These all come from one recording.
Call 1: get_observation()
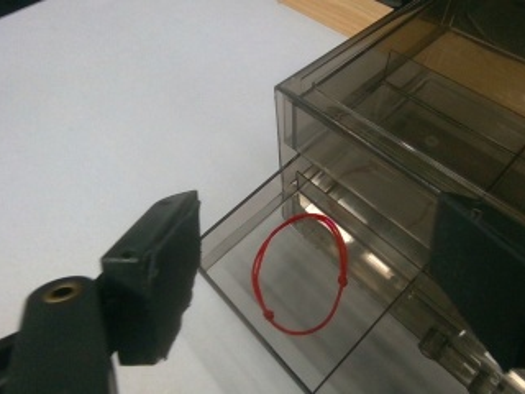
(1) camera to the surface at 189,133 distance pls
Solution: roughly 273mm
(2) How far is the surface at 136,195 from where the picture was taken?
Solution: roughly 245mm
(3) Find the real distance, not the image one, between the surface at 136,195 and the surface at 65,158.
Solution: roughly 72mm
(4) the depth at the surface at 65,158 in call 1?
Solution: roughly 270mm
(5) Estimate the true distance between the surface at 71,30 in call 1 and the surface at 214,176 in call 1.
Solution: roughly 251mm
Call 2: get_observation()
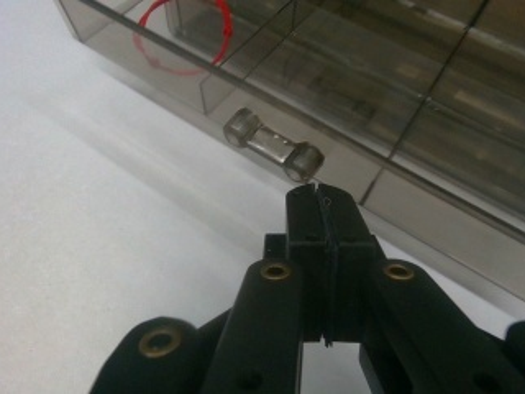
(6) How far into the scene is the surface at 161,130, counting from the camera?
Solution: roughly 186mm
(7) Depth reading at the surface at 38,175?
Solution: roughly 170mm
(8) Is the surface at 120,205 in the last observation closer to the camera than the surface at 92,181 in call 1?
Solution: yes
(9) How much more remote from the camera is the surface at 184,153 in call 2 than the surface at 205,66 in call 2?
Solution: roughly 58mm
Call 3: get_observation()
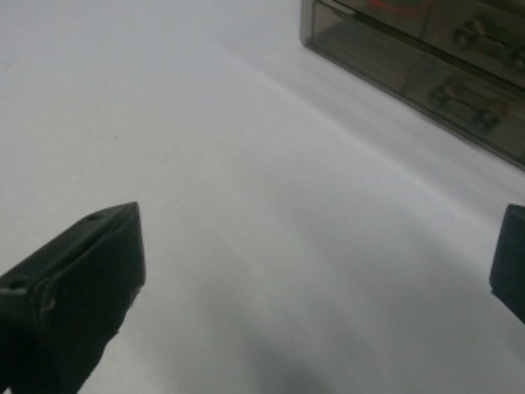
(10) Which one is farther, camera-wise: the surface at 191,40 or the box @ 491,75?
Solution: the surface at 191,40
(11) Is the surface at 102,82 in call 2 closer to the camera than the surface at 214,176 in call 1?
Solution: yes
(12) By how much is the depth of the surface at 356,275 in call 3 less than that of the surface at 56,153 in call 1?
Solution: 124mm
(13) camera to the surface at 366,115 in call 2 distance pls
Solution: roughly 177mm
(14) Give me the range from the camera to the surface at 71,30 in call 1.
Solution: roughly 367mm
